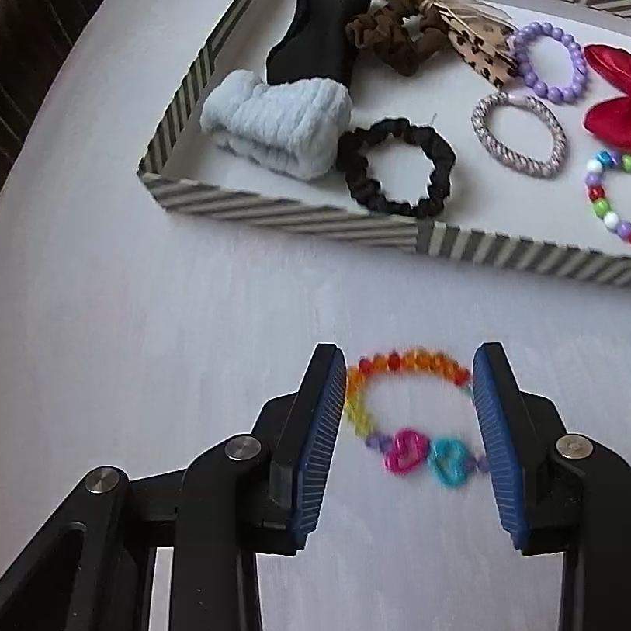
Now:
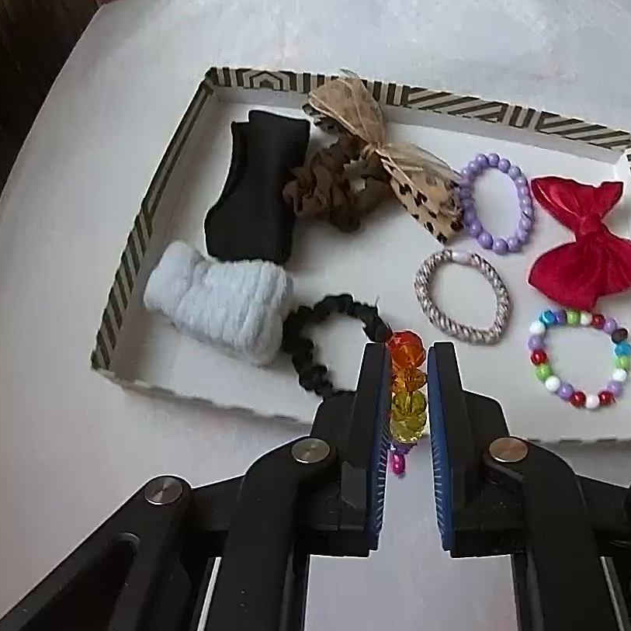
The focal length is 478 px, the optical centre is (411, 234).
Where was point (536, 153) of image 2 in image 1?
[588, 28]
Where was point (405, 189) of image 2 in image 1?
[462, 37]
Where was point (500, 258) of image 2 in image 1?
[555, 106]
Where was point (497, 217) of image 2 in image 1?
[551, 73]
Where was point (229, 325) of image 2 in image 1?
[284, 125]
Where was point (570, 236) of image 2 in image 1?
[623, 93]
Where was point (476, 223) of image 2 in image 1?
[531, 73]
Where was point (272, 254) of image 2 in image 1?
[332, 76]
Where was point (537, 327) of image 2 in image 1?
[594, 165]
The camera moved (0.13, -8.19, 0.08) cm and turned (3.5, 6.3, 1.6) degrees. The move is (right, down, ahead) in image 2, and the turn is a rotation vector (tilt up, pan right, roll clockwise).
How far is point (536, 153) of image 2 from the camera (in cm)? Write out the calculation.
Same point in image 1: (588, 28)
Lens distortion: too large to triangulate
Estimated depth ≈ 35.9 cm
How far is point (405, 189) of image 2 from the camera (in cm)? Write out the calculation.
Same point in image 1: (462, 37)
Lens distortion: too large to triangulate
Estimated depth ≈ 30.9 cm
